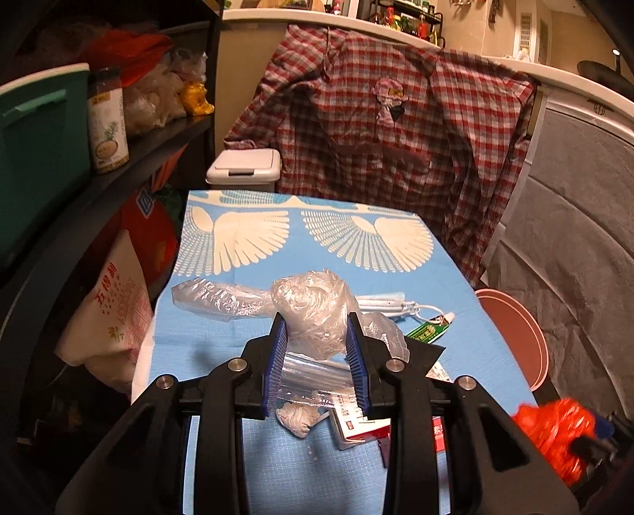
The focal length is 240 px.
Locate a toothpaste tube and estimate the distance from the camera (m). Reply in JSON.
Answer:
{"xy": [430, 327], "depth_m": 0.280}

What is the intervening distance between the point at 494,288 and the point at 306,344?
627 mm

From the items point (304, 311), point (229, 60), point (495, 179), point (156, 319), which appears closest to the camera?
point (304, 311)

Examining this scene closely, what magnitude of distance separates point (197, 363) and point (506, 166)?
765mm

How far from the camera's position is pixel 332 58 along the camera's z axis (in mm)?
544

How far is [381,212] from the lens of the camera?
0.50m

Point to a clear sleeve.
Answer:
[214,301]

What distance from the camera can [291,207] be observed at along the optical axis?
0.44m

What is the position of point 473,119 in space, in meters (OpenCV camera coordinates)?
(0.390, -0.346, 0.446)

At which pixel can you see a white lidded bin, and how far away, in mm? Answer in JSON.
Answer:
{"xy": [244, 166], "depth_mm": 571}

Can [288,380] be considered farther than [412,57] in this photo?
No

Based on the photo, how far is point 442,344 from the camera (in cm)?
26.8

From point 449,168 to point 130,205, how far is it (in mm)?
775

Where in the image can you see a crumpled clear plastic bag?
[313,305]

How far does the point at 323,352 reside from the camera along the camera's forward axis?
12.1cm

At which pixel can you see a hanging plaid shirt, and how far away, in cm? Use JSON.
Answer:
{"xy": [396, 119], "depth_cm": 58.9}

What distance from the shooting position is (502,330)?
441 millimetres

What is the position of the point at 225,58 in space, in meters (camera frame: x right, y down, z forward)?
(-0.277, -0.599, 0.509)

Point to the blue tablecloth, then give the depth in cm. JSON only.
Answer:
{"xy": [249, 456], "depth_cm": 15.3}

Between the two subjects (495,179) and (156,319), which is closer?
(156,319)

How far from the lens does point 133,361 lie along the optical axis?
0.28 meters

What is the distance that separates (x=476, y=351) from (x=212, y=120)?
0.85 meters

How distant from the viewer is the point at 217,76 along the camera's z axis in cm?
54.3
